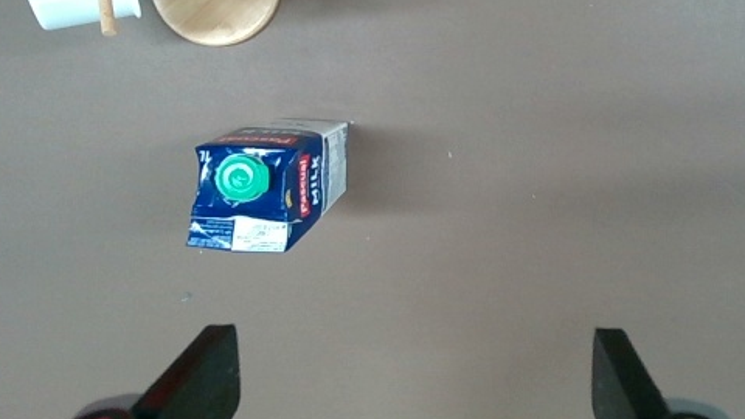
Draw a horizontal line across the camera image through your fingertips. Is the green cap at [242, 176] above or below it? Above.
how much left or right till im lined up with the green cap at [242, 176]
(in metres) Left 0.132 m.
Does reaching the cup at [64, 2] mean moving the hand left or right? Left.
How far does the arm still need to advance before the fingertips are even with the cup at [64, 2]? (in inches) Approx. 10.8 in.
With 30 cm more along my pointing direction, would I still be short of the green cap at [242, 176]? No.
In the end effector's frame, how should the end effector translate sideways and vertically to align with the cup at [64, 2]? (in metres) Left 0.269 m and up 0.135 m.
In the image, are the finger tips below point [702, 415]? No.
